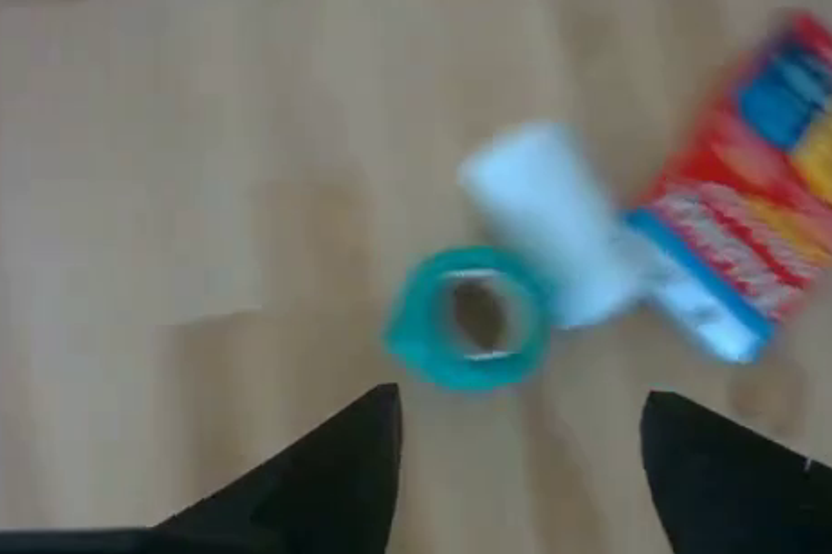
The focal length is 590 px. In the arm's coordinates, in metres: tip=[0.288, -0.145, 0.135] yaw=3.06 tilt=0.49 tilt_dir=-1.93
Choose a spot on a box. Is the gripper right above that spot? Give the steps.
Box: at (782, 184)
Where the gripper would land: (453, 394)
Offset right in the image ≈ 0.120 m
Offset up in the image ≈ 0.078 m
Image right, in the arm's axes = (cos(yaw), sin(yaw)) = (cos(3.06), sin(3.06)) = (-0.997, 0.082)
Image up, in the arm's axes = (-sin(yaw), cos(yaw)) = (-0.082, -0.997)
Move = offset right × image right + offset up × image up = 0.120 × (-0.997, 0.082) + 0.078 × (-0.082, -0.997) = (-0.126, -0.068) m
Target = tip + move = (0.288, -0.145) + (-0.126, -0.068) = (0.162, -0.213) m
Length of the move = √((-0.126)² + (-0.068)²) = 0.143 m
Lined up (within 0.02 m)? 0.143 ≥ 0.02, so no
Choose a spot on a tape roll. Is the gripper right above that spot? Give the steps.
Tape roll: at (468, 318)
Where the gripper would land: (453, 394)
Offset right in the image ≈ 0.005 m
Offset up in the image ≈ 0.028 m
Image right, in the arm's axes = (cos(yaw), sin(yaw)) = (cos(3.06), sin(3.06)) = (-0.997, 0.082)
Image up, in the arm's axes = (-sin(yaw), cos(yaw)) = (-0.082, -0.997)
Move = offset right × image right + offset up × image up = 0.005 × (-0.997, 0.082) + 0.028 × (-0.082, -0.997) = (-0.007, -0.028) m
Target = tip + move = (0.288, -0.145) + (-0.007, -0.028) = (0.281, -0.173) m
Length of the move = √((-0.007)² + (-0.028)²) = 0.029 m
Lined up (within 0.02 m)? 0.029 ≥ 0.02, so no
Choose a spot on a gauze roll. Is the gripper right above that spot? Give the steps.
Gauze roll: at (545, 222)
Where the gripper would land: (453, 394)
Offset right in the image ≈ 0.026 m
Offset up in the image ≈ 0.057 m
Image right, in the arm's axes = (cos(yaw), sin(yaw)) = (cos(3.06), sin(3.06)) = (-0.997, 0.082)
Image up, in the arm's axes = (-sin(yaw), cos(yaw)) = (-0.082, -0.997)
Move = offset right × image right + offset up × image up = 0.026 × (-0.997, 0.082) + 0.057 × (-0.082, -0.997) = (-0.031, -0.055) m
Target = tip + move = (0.288, -0.145) + (-0.031, -0.055) = (0.257, -0.200) m
Length of the move = √((-0.031)² + (-0.055)²) = 0.063 m
Lined up (within 0.02 m)? 0.063 ≥ 0.02, so no
